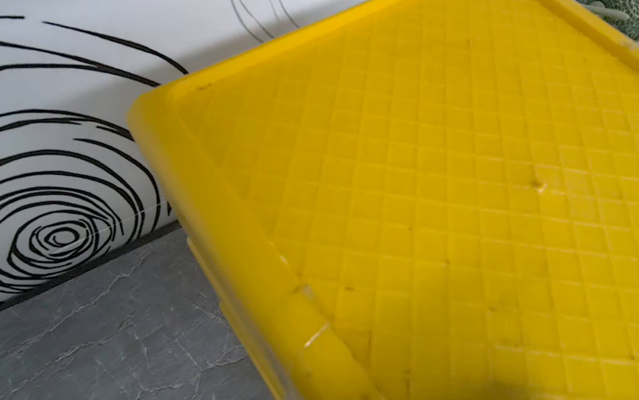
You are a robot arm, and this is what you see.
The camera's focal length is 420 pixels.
From where the picture was taken, the point at <370, 247> is about twelve centimetres away.
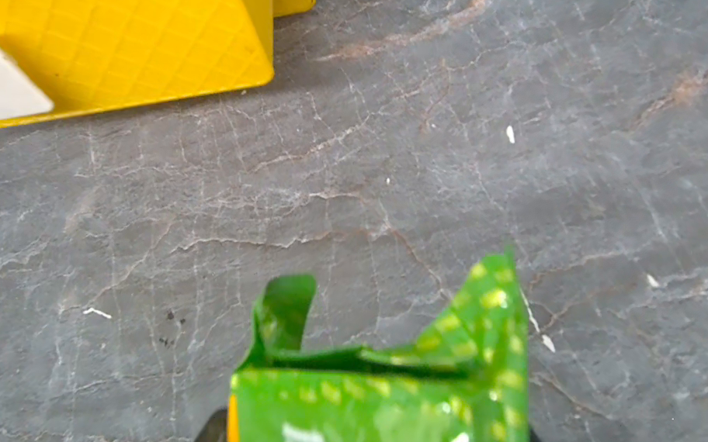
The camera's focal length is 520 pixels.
From where the picture was taken, the point at <209, 431> is about nine centimetres away.
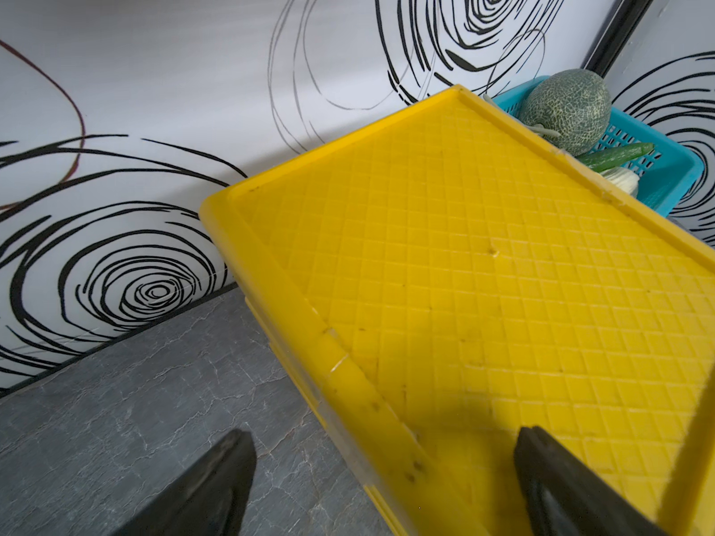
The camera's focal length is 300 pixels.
From where the picture was taken, the point at <130, 313> is about thirty-five centimetres away.
